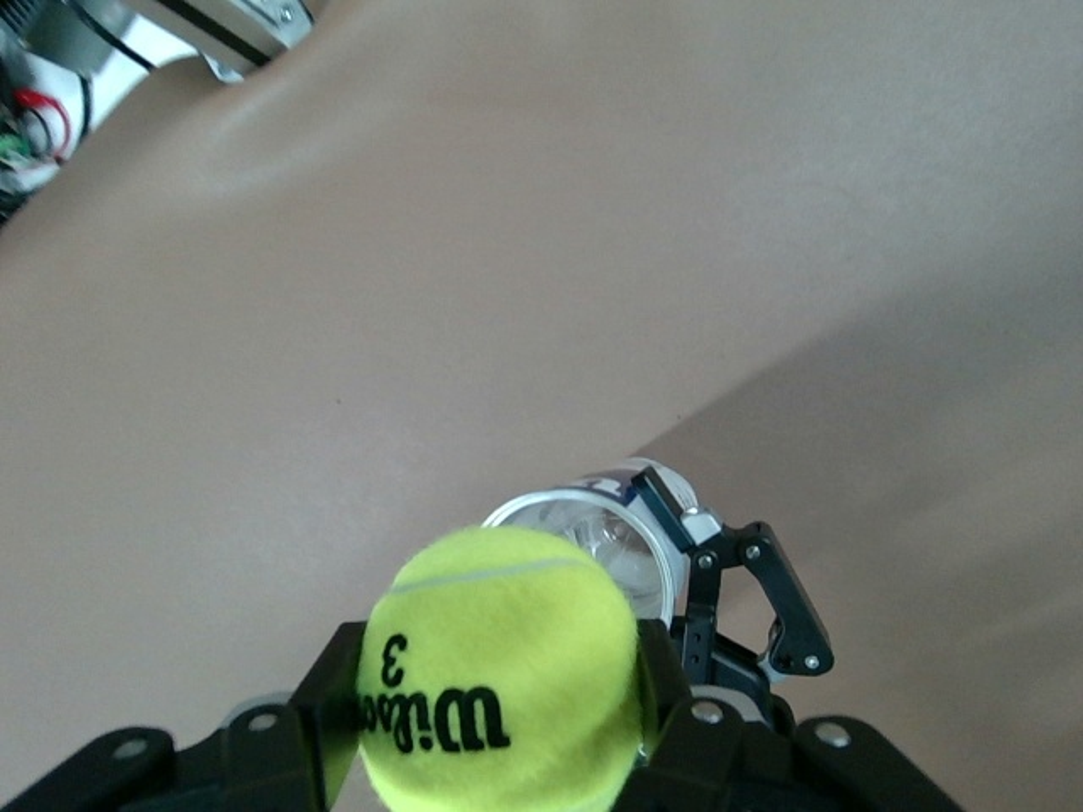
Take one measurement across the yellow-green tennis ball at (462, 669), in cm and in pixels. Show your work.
Physical span ~ 5.7 cm
Endpoints: (357, 669), (638, 669)
Span in the image = 638 - 357 = 281 px
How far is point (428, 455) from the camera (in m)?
0.464
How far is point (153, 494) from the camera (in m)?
0.516
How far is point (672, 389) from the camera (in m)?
0.425
